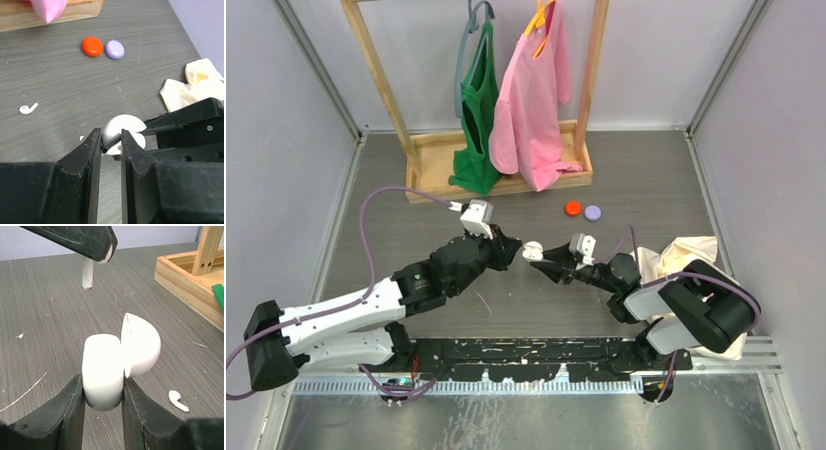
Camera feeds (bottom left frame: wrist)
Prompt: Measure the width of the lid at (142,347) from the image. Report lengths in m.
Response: 0.020 m

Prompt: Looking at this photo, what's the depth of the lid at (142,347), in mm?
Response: 116 mm

